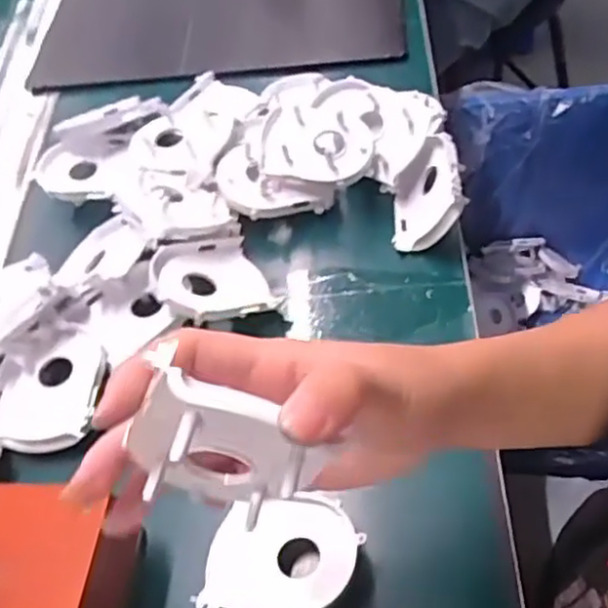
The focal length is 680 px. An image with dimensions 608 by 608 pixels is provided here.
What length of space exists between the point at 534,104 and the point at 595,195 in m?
0.165

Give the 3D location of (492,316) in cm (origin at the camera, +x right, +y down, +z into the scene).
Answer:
(26.5, 1.8, 91.7)

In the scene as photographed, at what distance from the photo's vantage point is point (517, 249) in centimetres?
94.7

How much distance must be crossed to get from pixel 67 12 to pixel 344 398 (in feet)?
3.092

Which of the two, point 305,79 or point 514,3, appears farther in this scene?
point 514,3

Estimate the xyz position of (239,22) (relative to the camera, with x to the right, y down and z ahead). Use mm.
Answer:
(-79, -381, 983)

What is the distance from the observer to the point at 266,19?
3.171ft

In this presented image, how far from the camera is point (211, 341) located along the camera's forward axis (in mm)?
249

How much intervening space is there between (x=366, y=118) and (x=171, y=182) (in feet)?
0.502

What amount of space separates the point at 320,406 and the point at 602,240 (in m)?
0.846

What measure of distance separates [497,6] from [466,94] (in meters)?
0.326

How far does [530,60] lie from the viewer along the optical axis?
5.734 feet

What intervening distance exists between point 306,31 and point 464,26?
260 millimetres

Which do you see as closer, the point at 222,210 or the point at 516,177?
the point at 222,210

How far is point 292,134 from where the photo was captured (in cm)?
52.4

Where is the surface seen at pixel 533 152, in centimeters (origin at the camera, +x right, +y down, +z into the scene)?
(29.8, -19.4, 85.4)

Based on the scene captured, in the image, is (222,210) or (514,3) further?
(514,3)

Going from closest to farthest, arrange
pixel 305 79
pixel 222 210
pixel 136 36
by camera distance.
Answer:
pixel 222 210 < pixel 305 79 < pixel 136 36

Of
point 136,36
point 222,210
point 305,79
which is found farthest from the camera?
point 136,36

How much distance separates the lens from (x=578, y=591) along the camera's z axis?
307 millimetres

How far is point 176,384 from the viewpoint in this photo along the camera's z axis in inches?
8.06

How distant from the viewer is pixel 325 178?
511mm

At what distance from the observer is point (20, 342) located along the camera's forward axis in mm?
475
